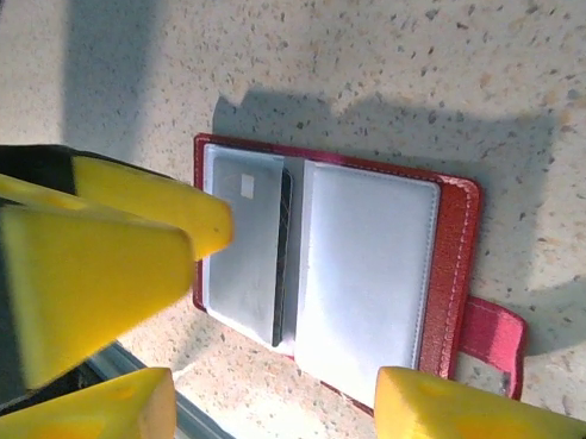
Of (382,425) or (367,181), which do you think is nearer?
(382,425)

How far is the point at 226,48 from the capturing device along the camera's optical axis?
0.234 m

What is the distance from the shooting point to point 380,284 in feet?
0.588

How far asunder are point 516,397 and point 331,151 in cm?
11.2

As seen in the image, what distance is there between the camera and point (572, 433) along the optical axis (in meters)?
0.065

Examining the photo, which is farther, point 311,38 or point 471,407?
point 311,38

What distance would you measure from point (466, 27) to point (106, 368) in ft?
1.300

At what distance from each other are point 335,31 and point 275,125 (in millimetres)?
51

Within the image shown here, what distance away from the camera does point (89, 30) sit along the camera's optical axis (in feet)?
1.115

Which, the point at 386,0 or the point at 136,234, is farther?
the point at 386,0

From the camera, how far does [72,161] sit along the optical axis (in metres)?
0.162

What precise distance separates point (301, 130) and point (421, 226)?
0.239ft

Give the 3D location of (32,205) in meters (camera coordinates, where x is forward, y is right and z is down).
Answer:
(0.085, -0.049, -0.003)

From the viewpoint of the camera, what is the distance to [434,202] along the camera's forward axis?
0.526ft

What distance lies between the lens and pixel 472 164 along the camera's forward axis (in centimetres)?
15.7

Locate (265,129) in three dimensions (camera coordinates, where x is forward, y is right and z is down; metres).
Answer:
(0.223, -0.014, -0.043)

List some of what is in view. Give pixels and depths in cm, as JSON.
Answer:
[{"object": "grey card", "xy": [248, 239], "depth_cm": 22.5}]

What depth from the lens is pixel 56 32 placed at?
0.384 metres
